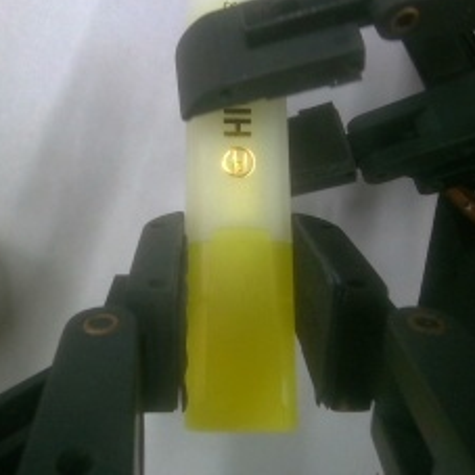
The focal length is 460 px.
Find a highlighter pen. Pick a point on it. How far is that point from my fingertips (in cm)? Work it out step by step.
Where the fingertips would meet: at (233, 254), depth ≈ 11.4 cm
Highlighter pen: at (239, 342), depth ≈ 8.1 cm
Forward = object depth - fingertip depth = 8.1 - 11.4 = -3.3 cm
Right of the fingertips ≈ -0.2 cm
Down from the fingertips ≈ 1.4 cm
Total distance = √(forward² + right² + down²) = √((-3.3)² + (-0.2)² + 1.4²) = 3.6 cm
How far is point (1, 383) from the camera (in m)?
0.144
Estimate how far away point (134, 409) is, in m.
0.054
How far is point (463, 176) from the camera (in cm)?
13.8
